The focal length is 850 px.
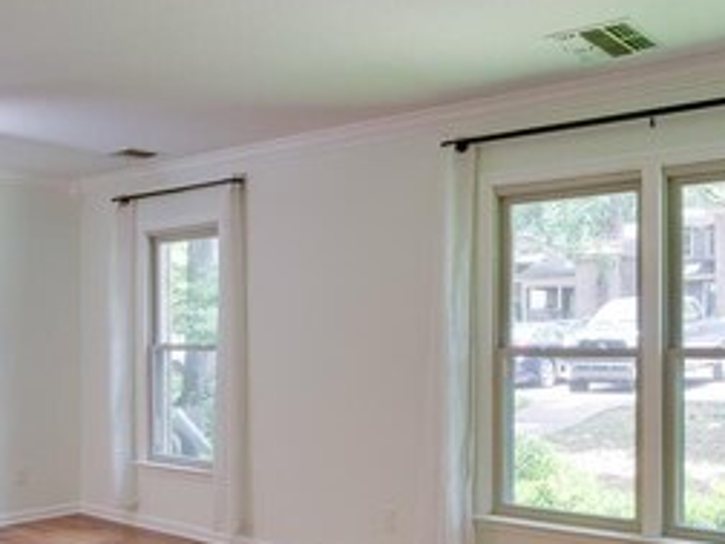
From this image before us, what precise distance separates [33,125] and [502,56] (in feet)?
9.31

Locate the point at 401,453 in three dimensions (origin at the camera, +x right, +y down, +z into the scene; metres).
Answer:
(0.23, 1.01, 4.65)

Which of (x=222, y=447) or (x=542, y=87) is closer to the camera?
(x=542, y=87)

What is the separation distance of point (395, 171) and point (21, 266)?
3.31 meters

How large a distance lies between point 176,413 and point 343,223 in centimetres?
218

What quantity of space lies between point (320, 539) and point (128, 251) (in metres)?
2.67

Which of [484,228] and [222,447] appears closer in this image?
[484,228]

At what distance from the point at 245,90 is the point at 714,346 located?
8.29 ft

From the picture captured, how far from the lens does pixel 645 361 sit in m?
3.73

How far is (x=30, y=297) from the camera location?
6759 millimetres

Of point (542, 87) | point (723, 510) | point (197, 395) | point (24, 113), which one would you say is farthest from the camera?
point (197, 395)

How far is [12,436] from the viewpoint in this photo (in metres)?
6.61

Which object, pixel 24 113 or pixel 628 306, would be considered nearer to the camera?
pixel 628 306

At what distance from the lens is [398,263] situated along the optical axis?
15.6 feet

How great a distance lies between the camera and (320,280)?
16.9 ft

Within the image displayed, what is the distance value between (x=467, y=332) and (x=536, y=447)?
27.1 inches

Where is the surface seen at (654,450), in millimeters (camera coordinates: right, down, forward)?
(1331, 810, 3674)

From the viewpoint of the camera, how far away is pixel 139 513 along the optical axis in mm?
6343

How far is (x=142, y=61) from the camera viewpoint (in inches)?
156

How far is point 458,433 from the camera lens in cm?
427

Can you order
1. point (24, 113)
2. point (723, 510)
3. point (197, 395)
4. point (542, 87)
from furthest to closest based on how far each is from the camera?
point (197, 395) > point (24, 113) > point (542, 87) > point (723, 510)

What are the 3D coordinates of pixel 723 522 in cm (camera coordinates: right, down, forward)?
(159, 110, 349)

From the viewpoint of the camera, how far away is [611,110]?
394cm
